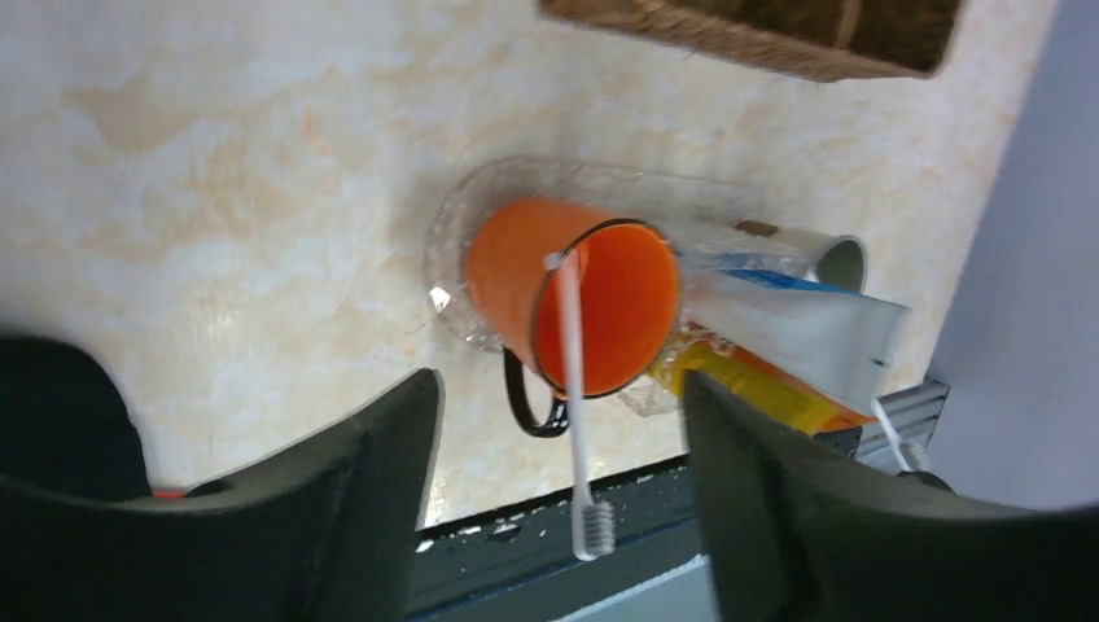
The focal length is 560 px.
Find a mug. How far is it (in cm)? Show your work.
Location: (627, 271)
Endpoints: (498, 332), (676, 266)
Size in the image = sqrt((676 - 498)^2 + (332 - 266)^2) = 190 px
Real size: about 9.3 cm
Depth = focal length * real size / size in the image = 560 * 9.3 / 190 = 27.4 cm
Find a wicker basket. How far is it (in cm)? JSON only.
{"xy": [818, 39], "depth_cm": 31.0}
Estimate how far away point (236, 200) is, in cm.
24.6
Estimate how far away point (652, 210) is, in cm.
37.4
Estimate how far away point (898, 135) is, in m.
0.50
